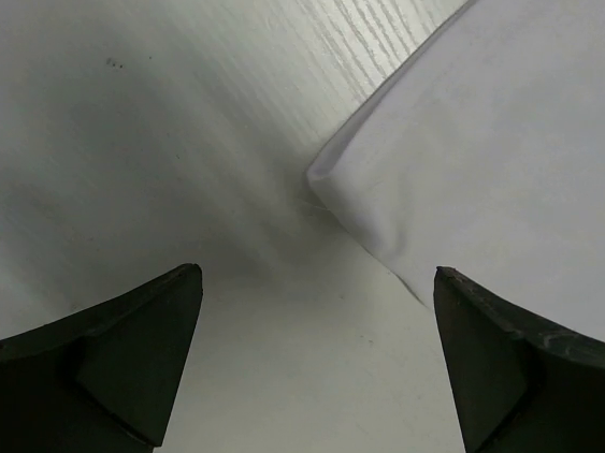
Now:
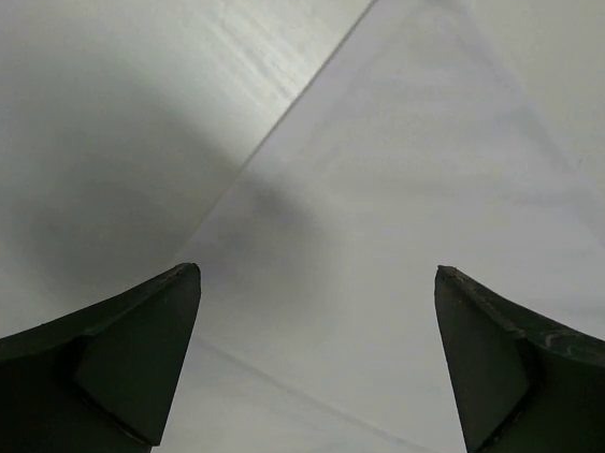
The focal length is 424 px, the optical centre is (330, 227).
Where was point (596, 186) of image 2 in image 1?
out of view
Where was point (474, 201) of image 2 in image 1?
out of view
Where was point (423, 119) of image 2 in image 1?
out of view
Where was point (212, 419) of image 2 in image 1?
[476, 224]
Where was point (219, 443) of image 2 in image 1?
[468, 262]
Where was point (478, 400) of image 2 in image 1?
on the gripper
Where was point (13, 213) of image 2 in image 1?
out of view
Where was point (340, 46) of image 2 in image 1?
out of view
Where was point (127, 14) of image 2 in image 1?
out of view
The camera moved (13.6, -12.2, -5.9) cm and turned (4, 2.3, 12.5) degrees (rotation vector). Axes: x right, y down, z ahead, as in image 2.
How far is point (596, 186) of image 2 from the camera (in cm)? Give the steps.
In image 1: out of view, so can't triangulate
Depth by eye ~ 29.8 cm
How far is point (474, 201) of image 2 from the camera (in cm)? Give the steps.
In image 1: out of view, so can't triangulate
Depth by eye ~ 27.1 cm
